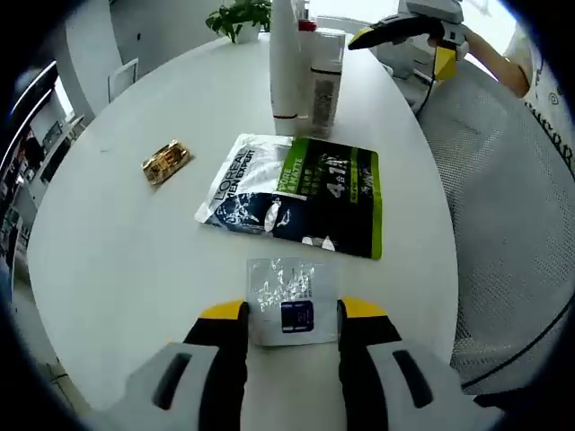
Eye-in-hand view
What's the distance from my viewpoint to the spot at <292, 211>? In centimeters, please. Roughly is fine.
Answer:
15cm
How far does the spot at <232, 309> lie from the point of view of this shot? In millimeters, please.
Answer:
94mm
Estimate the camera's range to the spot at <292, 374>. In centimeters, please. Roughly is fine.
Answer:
10cm
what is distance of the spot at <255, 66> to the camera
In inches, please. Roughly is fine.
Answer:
14in
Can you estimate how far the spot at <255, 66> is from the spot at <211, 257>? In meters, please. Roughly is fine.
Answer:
0.45m
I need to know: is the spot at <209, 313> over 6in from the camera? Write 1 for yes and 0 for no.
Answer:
0
